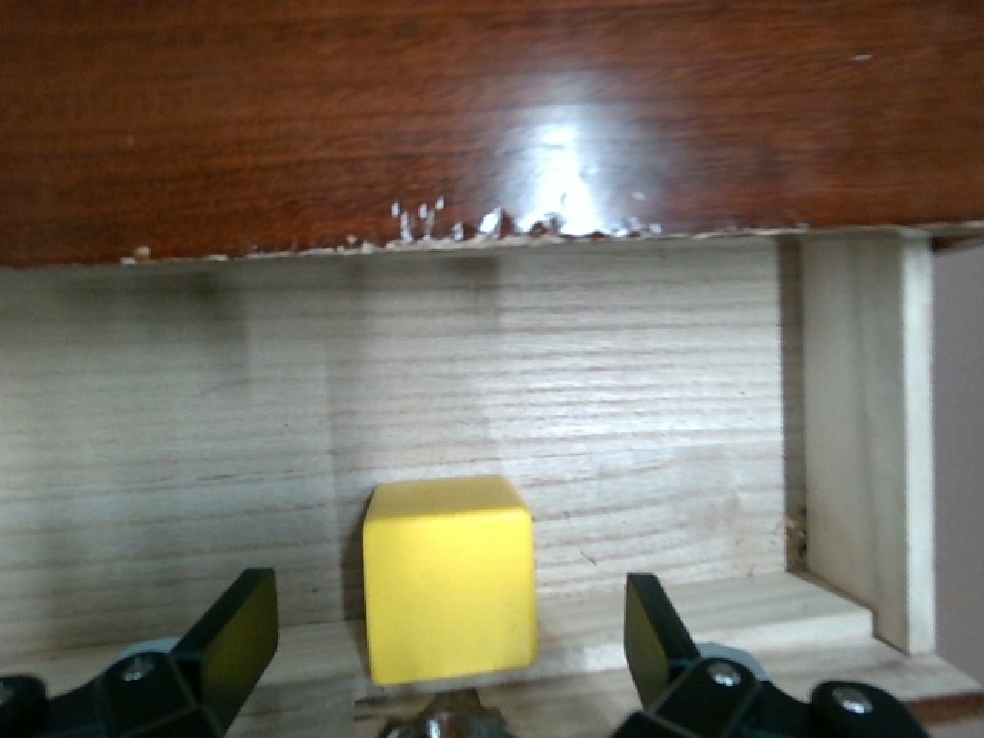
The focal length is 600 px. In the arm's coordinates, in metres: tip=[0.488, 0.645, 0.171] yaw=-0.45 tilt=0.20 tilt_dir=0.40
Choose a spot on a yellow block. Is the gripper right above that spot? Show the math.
Yellow block: at (449, 577)
Where the gripper would land: (452, 570)
Gap right in the image: about -0.001 m
Gap up in the image: about -0.003 m
Image right, in the arm's axes = (cos(yaw), sin(yaw)) = (cos(-0.45), sin(-0.45)) = (0.900, -0.435)
Image up, in the arm's axes = (-sin(yaw), cos(yaw)) = (0.435, 0.900)
Move = gap right * image right + gap up * image up = -0.001 * (0.900, -0.435) + (-0.003) * (0.435, 0.900) = (-0.002, -0.002) m
New position = tip + move = (0.488, 0.645) + (-0.002, -0.002) = (0.486, 0.643) m
Distance to move = sqrt((-0.002)^2 + (-0.002)^2) = 0.003 m
Lined up (within 0.02 m)? 0.003 < 0.02, so yes
